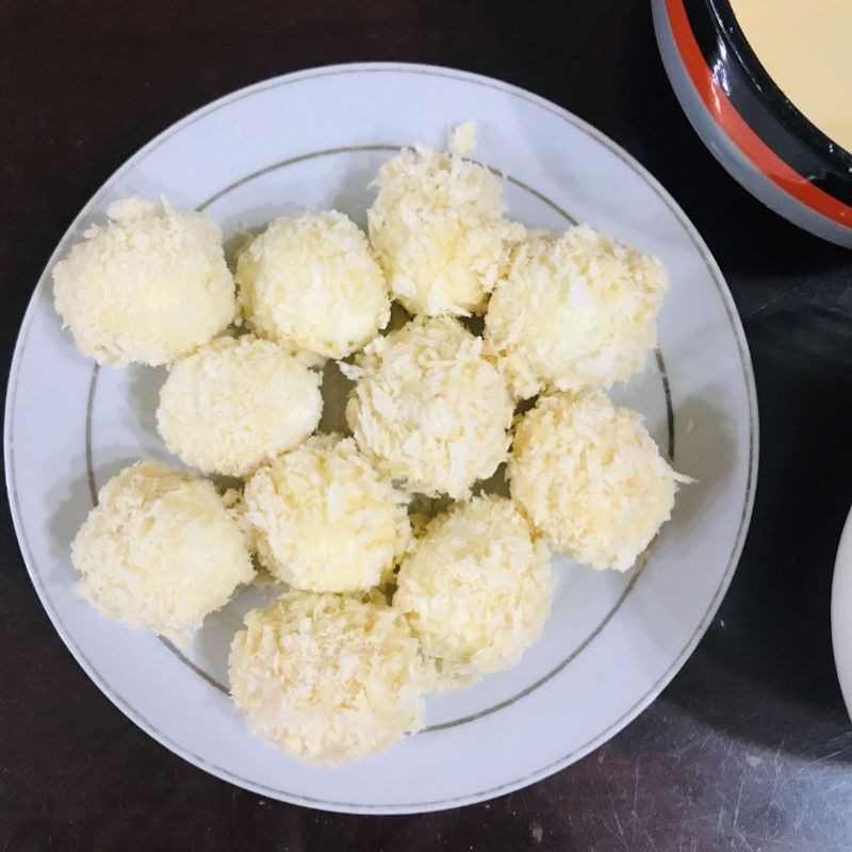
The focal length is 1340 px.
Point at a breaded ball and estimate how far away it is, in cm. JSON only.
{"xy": [327, 676], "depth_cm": 34.4}
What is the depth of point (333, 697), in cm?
34.3
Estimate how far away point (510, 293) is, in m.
0.354
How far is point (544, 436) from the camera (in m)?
0.357
